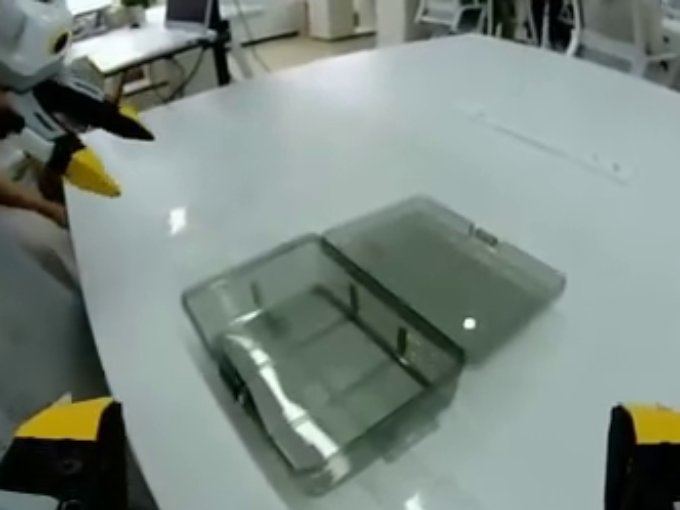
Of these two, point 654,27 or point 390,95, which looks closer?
point 390,95

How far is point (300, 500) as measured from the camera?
22.0cm

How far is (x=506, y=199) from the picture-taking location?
1.447ft

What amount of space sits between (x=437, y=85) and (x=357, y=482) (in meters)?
0.720

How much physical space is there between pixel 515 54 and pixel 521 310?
3.114ft

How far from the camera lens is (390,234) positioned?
361 mm

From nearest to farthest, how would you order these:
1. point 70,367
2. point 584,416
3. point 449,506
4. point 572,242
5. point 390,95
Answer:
1. point 449,506
2. point 584,416
3. point 70,367
4. point 572,242
5. point 390,95

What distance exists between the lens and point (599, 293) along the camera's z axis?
1.046 feet

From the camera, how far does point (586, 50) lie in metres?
1.786

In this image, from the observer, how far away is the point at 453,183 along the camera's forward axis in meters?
0.475

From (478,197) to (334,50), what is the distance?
414.8 centimetres

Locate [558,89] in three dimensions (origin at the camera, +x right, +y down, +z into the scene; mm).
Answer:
(434, -326, 739)

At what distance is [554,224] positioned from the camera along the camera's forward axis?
0.400 m

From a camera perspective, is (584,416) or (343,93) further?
(343,93)

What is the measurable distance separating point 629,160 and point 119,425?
0.629 m

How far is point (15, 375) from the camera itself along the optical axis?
241mm

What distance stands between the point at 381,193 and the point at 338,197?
4.7 cm

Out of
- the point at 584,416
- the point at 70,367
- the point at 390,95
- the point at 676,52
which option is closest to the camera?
the point at 584,416

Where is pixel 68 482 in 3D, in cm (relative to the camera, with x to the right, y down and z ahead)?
(-5.8, 5.0, 7.0)

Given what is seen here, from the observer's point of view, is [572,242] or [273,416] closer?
[273,416]

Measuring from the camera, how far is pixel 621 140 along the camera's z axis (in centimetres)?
54.6

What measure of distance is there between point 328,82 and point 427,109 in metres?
0.242

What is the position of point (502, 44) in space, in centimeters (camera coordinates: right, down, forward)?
(46.5, -60.2, 107.5)
